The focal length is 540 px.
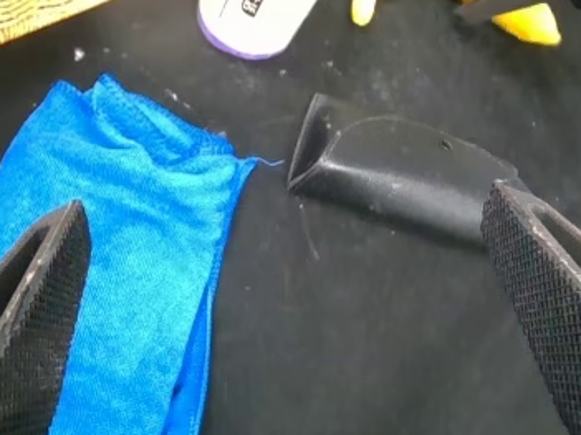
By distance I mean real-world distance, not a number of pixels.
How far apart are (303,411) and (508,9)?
31.3 centimetres

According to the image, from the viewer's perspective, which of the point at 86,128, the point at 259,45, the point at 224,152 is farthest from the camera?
the point at 259,45

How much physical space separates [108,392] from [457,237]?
22.7 cm

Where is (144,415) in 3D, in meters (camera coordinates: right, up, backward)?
(-0.064, -0.087, -0.226)

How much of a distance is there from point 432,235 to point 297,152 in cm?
10.4

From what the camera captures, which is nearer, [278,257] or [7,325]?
[7,325]

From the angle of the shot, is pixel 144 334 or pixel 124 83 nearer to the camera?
pixel 144 334

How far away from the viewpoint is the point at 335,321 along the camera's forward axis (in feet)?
0.998

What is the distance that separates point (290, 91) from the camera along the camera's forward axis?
13.39 inches

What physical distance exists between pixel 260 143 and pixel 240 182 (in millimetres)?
31

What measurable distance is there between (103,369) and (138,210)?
0.073 m

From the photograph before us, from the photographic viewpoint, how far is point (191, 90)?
311 millimetres

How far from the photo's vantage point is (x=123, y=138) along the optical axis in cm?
25.4

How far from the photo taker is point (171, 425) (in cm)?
23.9

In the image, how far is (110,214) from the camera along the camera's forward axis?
9.47 inches

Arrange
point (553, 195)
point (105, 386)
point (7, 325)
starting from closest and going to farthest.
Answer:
point (7, 325), point (105, 386), point (553, 195)

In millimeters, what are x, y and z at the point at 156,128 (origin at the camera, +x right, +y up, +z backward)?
(-68, 45, -265)

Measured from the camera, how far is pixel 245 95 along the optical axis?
1.068ft

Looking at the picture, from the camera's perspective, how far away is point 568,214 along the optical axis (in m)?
0.416

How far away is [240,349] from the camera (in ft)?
0.908

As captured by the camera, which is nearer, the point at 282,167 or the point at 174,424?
the point at 174,424

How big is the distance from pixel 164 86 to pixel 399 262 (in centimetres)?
17.6

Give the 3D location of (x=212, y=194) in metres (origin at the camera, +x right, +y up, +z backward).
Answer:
(-0.039, 0.012, -0.265)
